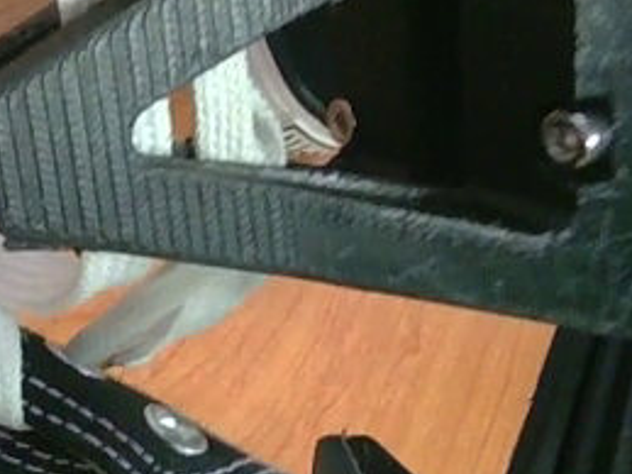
From where the camera sits, does the point at x=511, y=191 lie nearer than the point at x=572, y=426? -> Yes.
Is the camera closer to the point at x=179, y=252 than to the point at x=369, y=321? -> Yes.
For this image, determine the depth of the point at x=550, y=299. Use a full sentence. -> The camera's distance to the point at x=550, y=299 comes out to 11.0 cm.
